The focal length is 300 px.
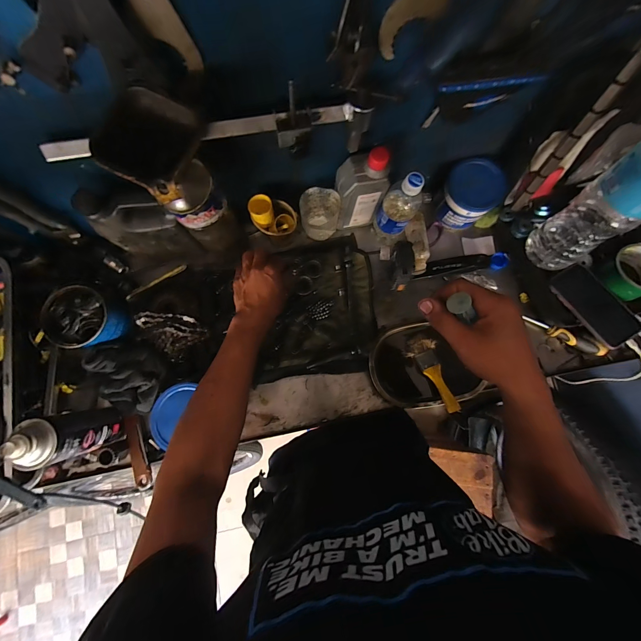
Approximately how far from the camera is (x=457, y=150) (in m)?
0.543

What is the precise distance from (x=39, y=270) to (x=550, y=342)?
987mm

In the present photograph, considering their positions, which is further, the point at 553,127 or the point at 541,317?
the point at 541,317

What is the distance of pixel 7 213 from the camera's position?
1.409 feet

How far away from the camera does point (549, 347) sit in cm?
58.7

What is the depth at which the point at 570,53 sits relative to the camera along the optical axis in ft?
1.162

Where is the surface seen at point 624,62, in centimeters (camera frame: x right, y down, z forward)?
(35.1, -29.8, 34.6)

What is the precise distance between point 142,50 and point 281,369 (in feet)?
1.484

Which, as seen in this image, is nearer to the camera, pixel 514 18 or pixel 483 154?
pixel 514 18

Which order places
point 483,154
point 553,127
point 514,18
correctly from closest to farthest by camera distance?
1. point 514,18
2. point 553,127
3. point 483,154

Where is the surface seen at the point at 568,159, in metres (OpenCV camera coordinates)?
(0.436, -0.284, 0.527)

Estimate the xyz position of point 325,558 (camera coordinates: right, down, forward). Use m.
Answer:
(0.004, 0.186, 0.234)

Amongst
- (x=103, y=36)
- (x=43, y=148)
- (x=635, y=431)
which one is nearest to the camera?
(x=103, y=36)

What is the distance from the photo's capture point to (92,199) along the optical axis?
16.33 inches

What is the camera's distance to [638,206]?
384 mm

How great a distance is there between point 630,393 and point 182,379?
117.7cm

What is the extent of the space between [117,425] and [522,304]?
31.42 inches

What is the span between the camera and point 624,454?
891 mm

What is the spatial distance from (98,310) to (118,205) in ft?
0.609

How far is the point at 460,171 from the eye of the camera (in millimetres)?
537

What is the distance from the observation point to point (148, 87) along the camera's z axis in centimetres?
30.8

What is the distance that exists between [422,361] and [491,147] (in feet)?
1.294

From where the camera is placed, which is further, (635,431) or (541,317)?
(635,431)
